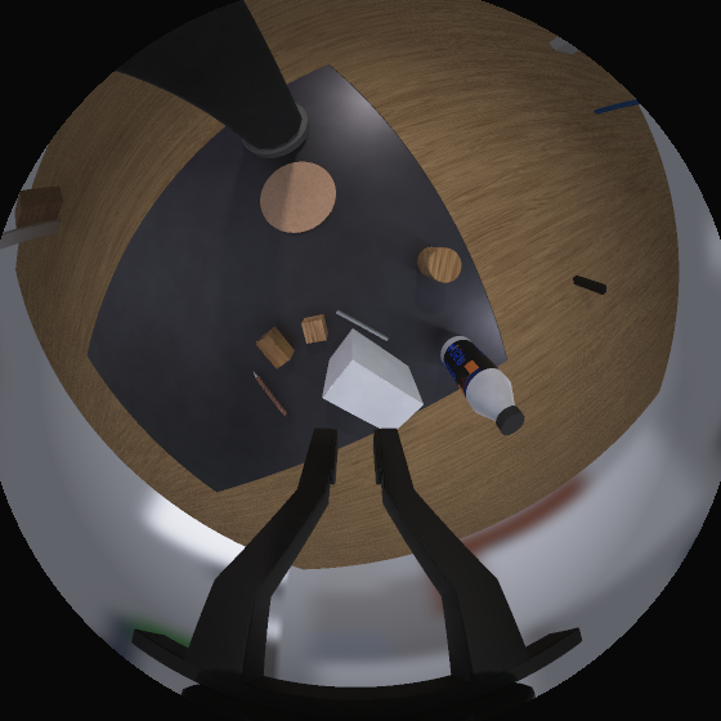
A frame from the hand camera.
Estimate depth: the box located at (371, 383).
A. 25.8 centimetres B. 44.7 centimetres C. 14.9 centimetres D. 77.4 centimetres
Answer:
A.
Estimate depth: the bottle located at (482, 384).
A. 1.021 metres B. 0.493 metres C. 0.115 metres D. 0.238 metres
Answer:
D.
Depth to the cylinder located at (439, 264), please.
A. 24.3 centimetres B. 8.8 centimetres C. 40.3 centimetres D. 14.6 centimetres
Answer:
A.
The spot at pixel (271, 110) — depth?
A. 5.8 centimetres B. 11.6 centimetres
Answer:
B.
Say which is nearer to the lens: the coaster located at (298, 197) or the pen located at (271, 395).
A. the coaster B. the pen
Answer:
A.
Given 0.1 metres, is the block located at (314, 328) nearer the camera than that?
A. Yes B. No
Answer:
B.
